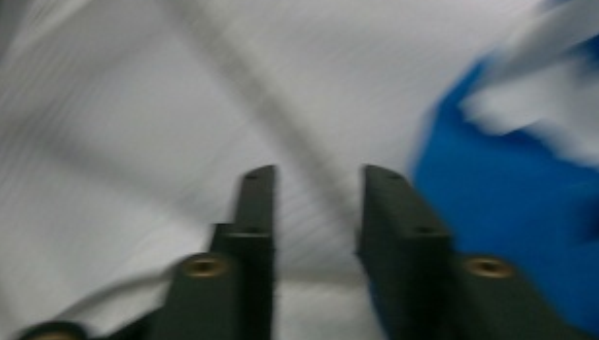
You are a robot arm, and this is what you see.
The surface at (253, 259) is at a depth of 7.7 cm.
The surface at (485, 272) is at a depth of 7.0 cm.
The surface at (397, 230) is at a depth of 7.7 cm.
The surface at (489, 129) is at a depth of 21.0 cm.
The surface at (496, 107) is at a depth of 21.3 cm.
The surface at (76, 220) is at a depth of 18.0 cm.
